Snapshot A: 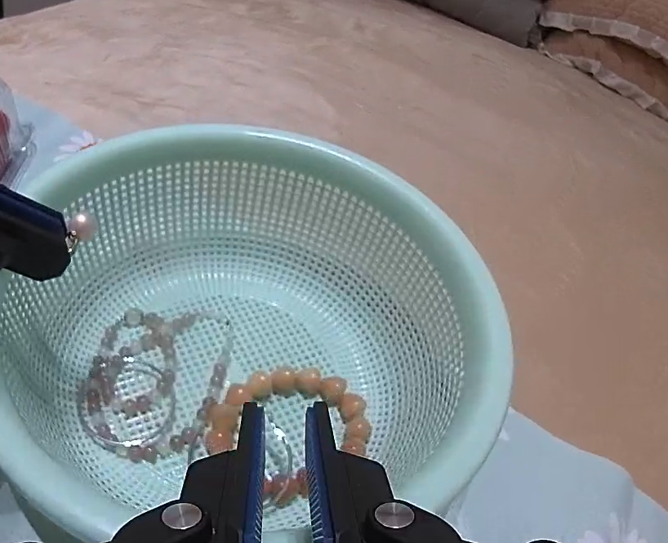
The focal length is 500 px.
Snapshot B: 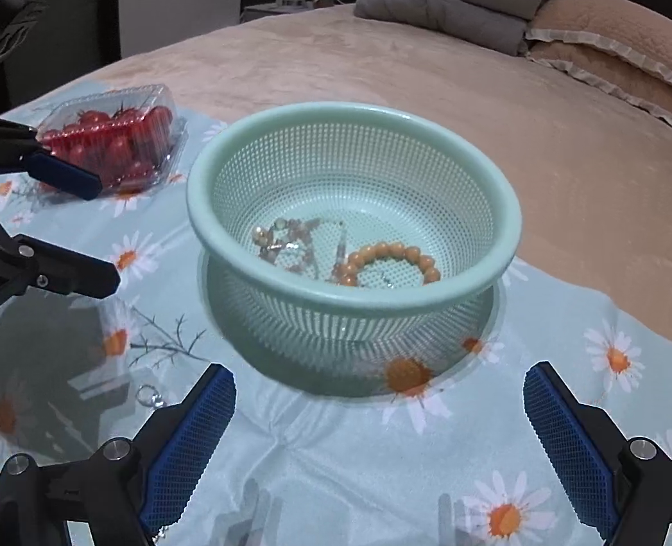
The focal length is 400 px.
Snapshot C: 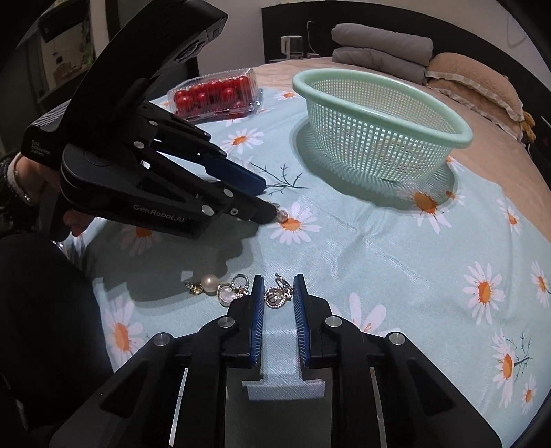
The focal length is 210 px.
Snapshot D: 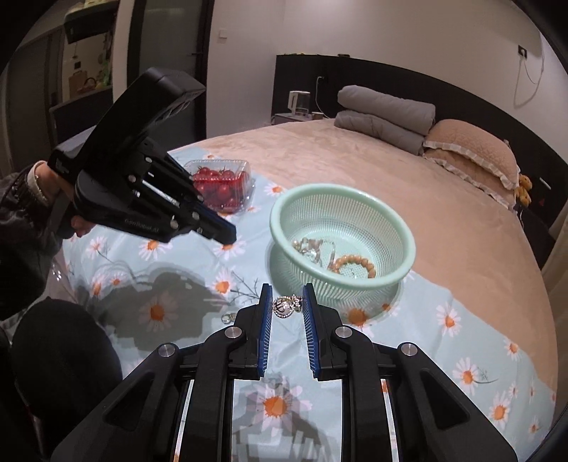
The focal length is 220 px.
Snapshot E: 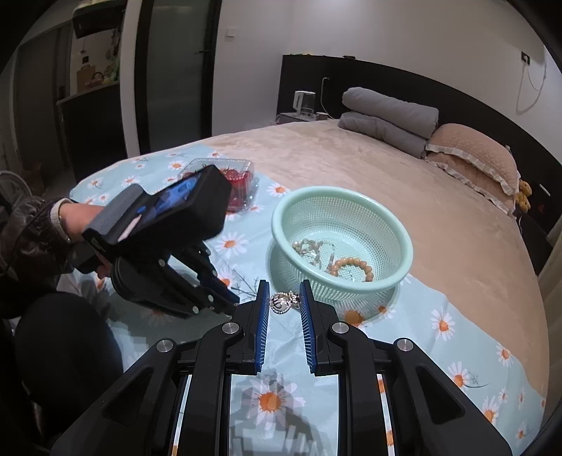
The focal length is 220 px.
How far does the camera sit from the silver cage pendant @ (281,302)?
0.12 m
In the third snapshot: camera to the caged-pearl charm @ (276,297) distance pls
0.12 m
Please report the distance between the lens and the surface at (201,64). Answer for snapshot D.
1.31 m
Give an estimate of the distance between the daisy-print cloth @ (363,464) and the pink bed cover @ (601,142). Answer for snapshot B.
0.65 m
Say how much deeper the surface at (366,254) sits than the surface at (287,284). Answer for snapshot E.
0.06 m
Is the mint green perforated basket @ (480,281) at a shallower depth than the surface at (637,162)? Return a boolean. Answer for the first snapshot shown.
true
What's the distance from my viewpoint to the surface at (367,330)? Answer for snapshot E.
0.25 m
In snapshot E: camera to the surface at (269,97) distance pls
2.03 m
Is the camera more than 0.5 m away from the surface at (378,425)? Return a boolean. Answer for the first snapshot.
false
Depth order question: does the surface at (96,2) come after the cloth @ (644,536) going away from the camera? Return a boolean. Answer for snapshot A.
true
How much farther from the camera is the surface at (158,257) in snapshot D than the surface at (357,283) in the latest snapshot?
0.08 m
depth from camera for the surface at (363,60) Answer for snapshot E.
1.32 m
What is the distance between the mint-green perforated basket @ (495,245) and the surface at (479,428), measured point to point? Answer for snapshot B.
0.10 m
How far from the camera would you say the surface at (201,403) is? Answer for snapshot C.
0.04 m
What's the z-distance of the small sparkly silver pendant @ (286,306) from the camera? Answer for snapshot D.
0.12 m
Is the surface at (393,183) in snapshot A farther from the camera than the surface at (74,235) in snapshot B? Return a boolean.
false
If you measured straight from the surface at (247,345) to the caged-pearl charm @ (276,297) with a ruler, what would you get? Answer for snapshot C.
0.06 m
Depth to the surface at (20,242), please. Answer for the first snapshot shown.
0.14 m
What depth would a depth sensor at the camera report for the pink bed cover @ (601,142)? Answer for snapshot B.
0.54 m
